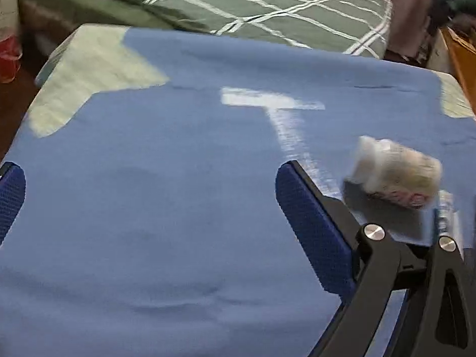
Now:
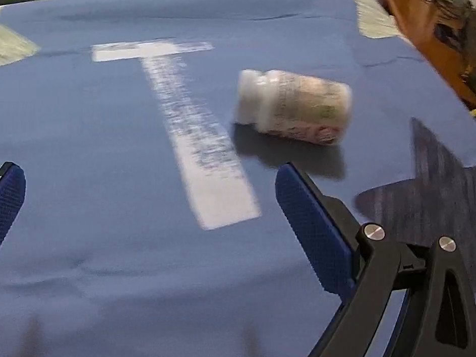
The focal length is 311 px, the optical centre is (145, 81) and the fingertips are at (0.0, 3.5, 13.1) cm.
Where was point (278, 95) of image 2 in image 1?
[389, 162]
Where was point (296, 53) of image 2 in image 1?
[393, 124]
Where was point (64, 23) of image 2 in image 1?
[191, 60]
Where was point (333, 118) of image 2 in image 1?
[426, 188]
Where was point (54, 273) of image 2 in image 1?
[187, 298]
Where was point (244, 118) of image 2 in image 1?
[357, 178]
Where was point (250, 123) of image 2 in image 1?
[360, 183]
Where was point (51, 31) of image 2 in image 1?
[179, 65]
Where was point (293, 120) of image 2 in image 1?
[397, 185]
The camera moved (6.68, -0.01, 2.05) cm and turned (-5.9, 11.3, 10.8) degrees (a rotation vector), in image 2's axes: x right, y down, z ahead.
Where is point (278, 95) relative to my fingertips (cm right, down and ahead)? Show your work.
In image 1: (389, 162)
Lens distortion: too large to triangulate
Depth by eye: about 19.6 cm
Right of the camera: about 8.9 cm
Down from the camera: about 0.9 cm
From the fingertips = (right, down, depth) - fingertips = (8.9, 0.9, 19.6) - (0.0, 3.5, 13.1) = (8.9, -2.6, 6.5) cm
Would the fingertips close on that exact spot? no
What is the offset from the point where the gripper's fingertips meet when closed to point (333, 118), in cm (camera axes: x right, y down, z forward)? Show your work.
In image 1: (426, 188)
Lens distortion: too large to triangulate
Depth by eye: about 18.4 cm
Right of the camera: about 12.9 cm
Down from the camera: about 2.5 cm
From the fingertips = (right, down, depth) - fingertips = (12.9, 2.5, 18.4) - (0.0, 3.5, 13.1) = (12.9, -1.0, 5.3) cm
Would the fingertips close on that exact spot? no
